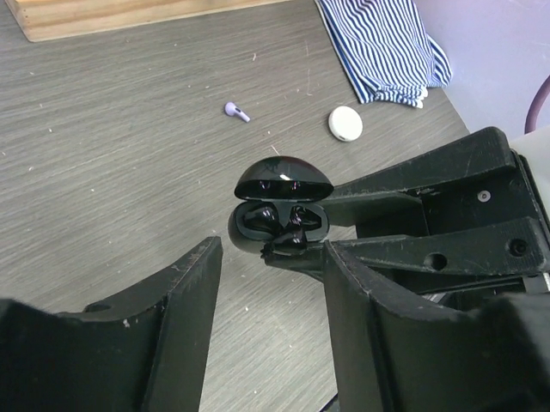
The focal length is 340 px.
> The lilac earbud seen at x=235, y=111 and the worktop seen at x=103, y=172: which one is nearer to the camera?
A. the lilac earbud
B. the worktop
B.
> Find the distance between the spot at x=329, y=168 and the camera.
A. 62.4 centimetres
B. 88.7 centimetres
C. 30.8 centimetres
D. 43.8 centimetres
D.
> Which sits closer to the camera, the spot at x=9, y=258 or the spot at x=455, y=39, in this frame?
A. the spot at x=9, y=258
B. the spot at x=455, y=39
A.
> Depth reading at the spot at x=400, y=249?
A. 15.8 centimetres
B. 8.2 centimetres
A.
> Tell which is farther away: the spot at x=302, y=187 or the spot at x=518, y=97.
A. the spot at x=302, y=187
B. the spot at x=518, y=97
B.
